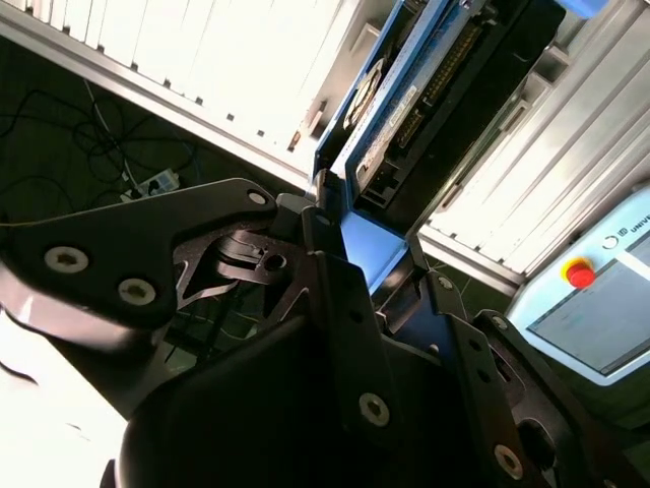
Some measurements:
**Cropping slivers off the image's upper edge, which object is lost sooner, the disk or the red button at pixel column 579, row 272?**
The disk.

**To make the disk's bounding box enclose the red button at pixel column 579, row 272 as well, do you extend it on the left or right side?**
Right.

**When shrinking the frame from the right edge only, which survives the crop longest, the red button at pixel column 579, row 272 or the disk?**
The disk.

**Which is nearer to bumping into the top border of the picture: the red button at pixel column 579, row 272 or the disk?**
The disk.

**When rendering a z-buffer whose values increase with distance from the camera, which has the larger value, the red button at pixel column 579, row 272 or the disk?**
The red button.

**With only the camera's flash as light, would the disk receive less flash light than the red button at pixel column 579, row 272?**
No.

